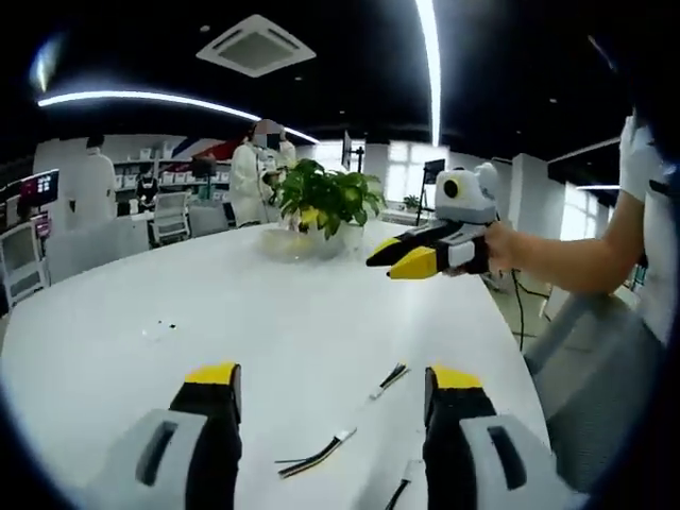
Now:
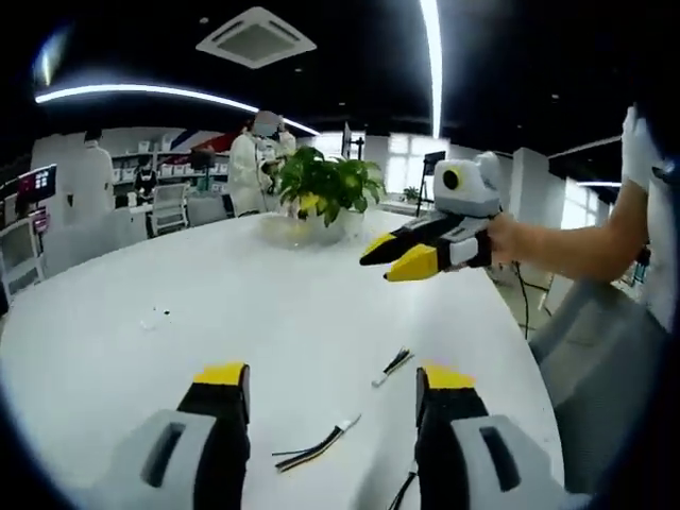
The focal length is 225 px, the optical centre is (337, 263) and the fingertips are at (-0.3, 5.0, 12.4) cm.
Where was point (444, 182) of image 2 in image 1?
[445, 191]
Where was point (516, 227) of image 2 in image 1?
[512, 236]
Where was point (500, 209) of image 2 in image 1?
[498, 218]
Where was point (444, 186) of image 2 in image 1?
[445, 195]
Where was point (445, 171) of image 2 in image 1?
[446, 181]
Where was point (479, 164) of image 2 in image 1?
[478, 174]
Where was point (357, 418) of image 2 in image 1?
[355, 429]
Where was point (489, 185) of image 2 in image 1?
[487, 195]
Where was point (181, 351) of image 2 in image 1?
[184, 361]
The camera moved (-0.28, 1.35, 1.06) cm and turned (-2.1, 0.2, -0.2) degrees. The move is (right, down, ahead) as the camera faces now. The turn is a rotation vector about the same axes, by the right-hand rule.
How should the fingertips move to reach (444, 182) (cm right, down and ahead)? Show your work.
In image 1: (445, 191)
Lens distortion: too large to triangulate
Depth ≈ 23.0 cm
Right of the camera ≈ 12.6 cm
Down from the camera ≈ -9.6 cm
From the fingertips = (right, down, depth) - fingertips = (12.6, -9.6, 23.0) - (-0.3, 5.0, 12.4) = (12.9, -14.6, 10.6) cm
Would closing now pinch that exact spot? no
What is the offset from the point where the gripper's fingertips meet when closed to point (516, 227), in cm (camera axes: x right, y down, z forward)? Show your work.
In image 1: (512, 236)
Lens distortion: too large to triangulate
Depth ≈ 21.6 cm
Right of the camera ≈ 22.9 cm
Down from the camera ≈ -4.6 cm
From the fingertips = (right, down, depth) - fingertips = (22.9, -4.6, 21.6) - (-0.3, 5.0, 12.4) = (23.2, -9.6, 9.2) cm
Would closing now pinch that exact spot? no
